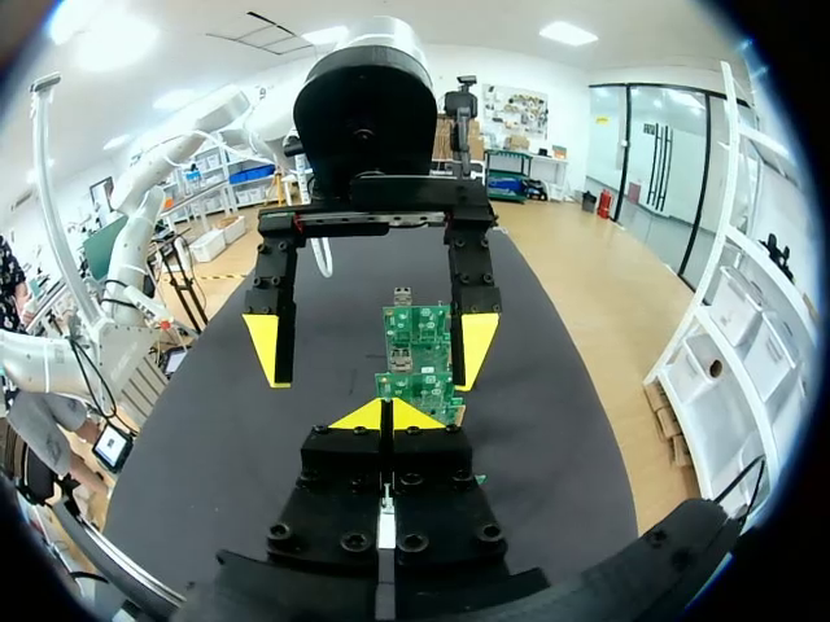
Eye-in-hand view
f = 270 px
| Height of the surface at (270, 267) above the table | 233 mm |
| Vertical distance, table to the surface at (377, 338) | 0 mm |
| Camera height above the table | 298 mm |
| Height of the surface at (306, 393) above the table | 0 mm |
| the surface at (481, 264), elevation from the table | 229 mm |
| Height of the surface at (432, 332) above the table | 118 mm |
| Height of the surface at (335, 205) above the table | 254 mm |
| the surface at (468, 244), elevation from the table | 236 mm |
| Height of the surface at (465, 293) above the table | 222 mm |
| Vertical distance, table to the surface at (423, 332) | 118 mm |
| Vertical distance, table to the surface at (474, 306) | 218 mm |
